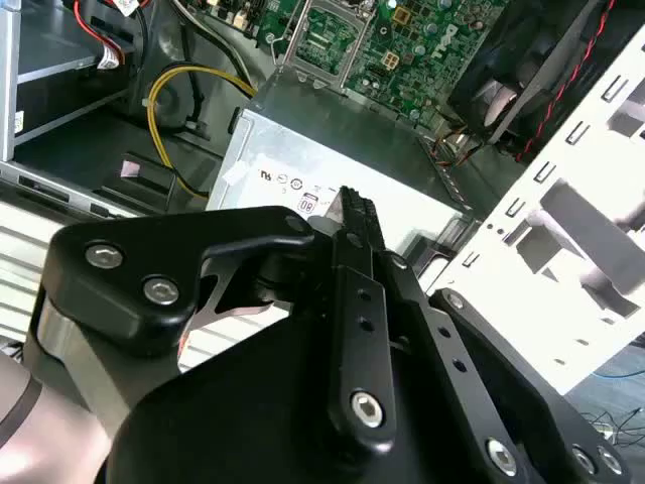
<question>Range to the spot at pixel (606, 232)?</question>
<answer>31.2 cm.</answer>
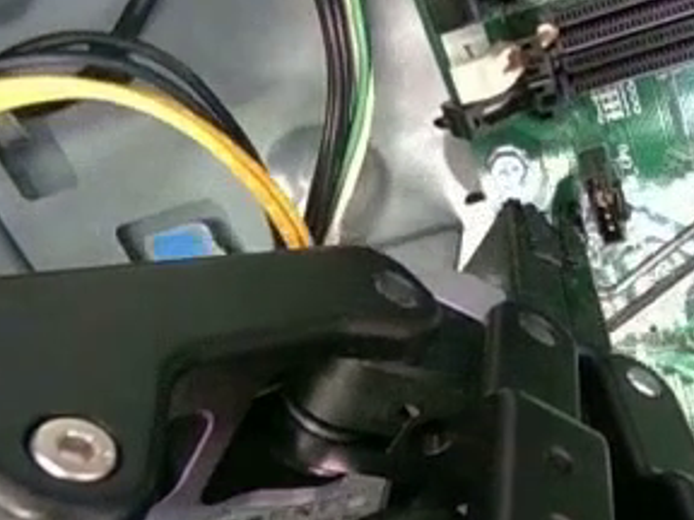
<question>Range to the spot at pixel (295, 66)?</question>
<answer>19.3 cm.</answer>
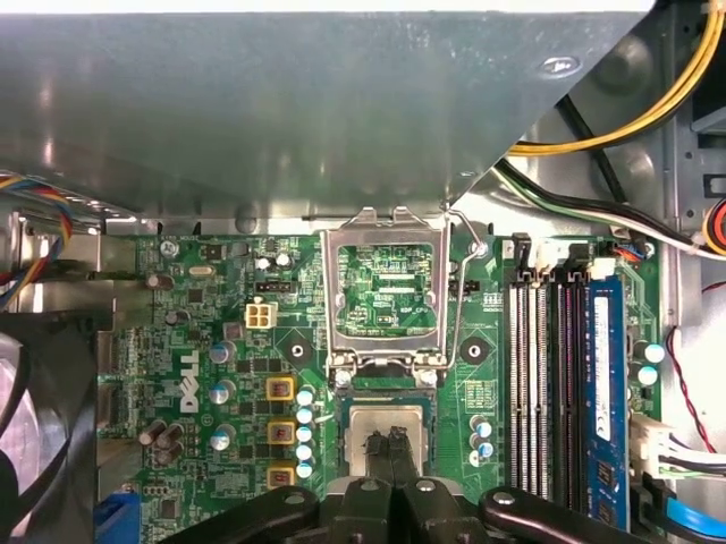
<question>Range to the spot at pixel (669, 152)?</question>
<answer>20.3 cm.</answer>
